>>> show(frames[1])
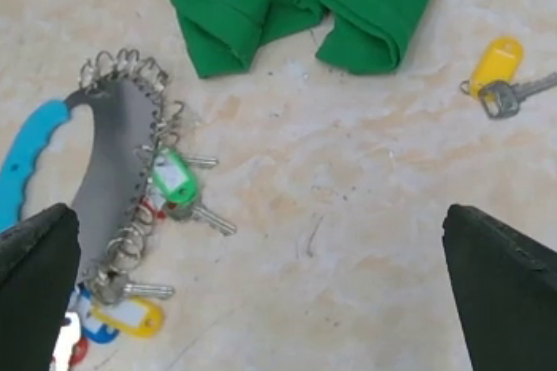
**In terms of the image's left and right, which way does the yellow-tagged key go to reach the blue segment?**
left

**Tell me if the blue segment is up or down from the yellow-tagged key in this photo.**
down

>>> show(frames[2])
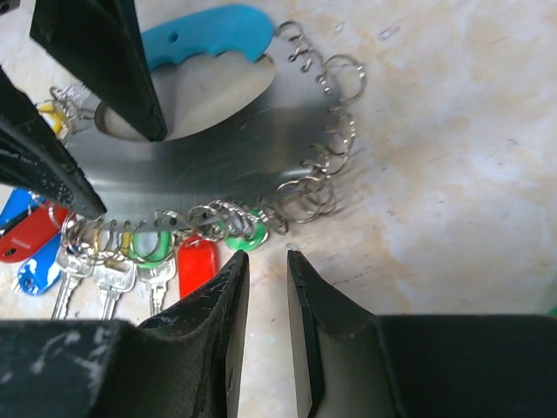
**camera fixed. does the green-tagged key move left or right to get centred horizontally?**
right

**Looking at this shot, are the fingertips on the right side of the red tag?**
yes

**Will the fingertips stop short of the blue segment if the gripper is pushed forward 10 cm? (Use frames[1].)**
yes

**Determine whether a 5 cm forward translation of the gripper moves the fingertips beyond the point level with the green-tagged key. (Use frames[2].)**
yes

